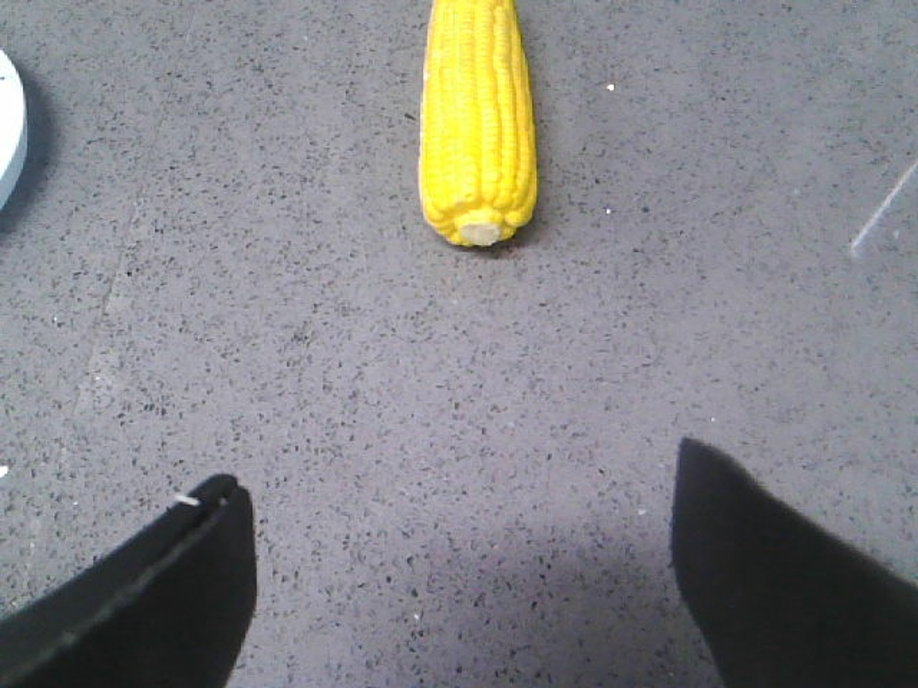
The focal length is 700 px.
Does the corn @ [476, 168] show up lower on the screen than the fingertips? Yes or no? No
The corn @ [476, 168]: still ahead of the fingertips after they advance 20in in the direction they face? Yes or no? No
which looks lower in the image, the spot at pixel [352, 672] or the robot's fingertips The spot at pixel [352, 672]
